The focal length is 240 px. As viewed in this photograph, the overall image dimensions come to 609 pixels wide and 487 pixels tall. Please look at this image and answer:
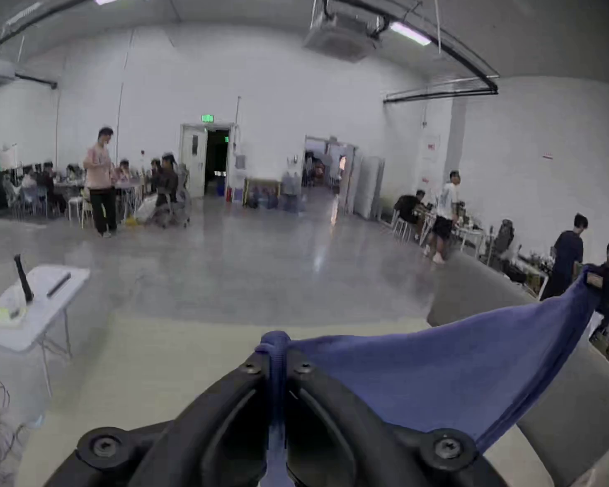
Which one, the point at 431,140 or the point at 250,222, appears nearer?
the point at 250,222

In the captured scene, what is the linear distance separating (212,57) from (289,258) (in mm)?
5819

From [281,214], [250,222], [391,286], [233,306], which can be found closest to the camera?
[233,306]

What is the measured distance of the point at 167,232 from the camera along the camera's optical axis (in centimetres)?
345.9

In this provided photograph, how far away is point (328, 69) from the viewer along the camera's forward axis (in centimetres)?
568.9

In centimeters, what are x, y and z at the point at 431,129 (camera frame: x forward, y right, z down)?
(669.1, 436.1, -378.0)

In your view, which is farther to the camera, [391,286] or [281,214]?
[281,214]

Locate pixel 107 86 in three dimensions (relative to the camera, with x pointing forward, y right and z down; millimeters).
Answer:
(4025, -5329, -4540)

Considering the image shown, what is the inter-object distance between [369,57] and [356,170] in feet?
12.352

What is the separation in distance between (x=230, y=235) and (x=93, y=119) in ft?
19.074

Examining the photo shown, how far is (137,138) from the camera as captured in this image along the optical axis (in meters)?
4.949

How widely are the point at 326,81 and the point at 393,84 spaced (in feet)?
7.742

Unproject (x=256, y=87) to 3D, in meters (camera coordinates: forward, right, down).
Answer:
(5.428, -1.167, -4.246)

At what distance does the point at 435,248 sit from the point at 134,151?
308.29 inches

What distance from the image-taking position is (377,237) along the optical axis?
521.2 centimetres

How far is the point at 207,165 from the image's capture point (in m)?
6.164

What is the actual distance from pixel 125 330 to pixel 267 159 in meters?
6.055

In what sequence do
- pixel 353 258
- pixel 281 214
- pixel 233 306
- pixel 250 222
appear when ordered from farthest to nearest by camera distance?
pixel 281 214 → pixel 250 222 → pixel 353 258 → pixel 233 306

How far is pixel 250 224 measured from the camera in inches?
181.88

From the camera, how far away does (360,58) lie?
3099 mm

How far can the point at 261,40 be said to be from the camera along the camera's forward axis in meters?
4.889

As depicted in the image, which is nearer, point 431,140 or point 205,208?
point 205,208

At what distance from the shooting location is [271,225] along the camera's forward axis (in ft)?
15.475
